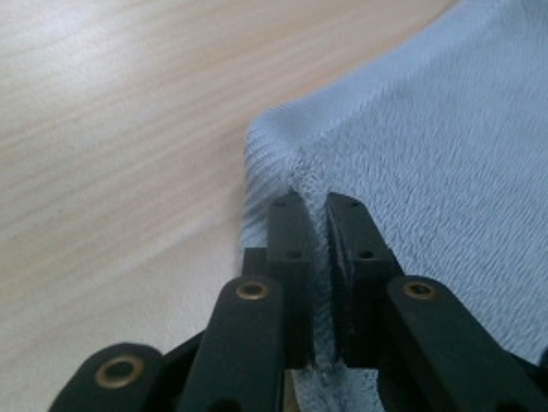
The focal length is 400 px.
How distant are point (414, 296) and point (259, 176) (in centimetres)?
6.1

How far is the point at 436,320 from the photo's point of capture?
63 mm

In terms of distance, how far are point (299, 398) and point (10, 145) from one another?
0.117 metres

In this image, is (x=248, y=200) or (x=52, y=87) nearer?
(x=248, y=200)

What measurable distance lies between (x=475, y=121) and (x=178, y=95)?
124mm

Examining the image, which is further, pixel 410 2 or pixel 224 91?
pixel 410 2

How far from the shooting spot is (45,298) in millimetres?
105

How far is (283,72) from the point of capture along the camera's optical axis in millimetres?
169

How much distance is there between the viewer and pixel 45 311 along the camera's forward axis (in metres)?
0.104

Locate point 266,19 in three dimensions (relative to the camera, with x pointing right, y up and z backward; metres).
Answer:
(-0.004, 0.088, -0.188)

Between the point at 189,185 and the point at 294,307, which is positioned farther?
the point at 189,185

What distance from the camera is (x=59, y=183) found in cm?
12.4

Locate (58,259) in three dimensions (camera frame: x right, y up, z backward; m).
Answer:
(-0.060, -0.015, -0.111)

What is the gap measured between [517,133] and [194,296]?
154mm

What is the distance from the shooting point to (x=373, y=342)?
0.078m

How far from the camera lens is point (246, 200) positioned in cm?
11.7

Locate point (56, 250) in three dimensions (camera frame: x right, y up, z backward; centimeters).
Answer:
(-6.1, -1.2, -11.3)

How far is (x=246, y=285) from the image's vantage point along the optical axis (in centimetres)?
7.4

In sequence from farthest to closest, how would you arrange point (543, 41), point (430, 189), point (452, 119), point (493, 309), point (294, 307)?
1. point (543, 41)
2. point (452, 119)
3. point (430, 189)
4. point (493, 309)
5. point (294, 307)

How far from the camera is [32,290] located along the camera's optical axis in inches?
4.17

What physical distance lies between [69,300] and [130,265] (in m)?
0.018

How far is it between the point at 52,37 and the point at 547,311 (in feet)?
0.648

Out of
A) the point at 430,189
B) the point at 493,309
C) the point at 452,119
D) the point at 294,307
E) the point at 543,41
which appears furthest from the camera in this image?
the point at 543,41
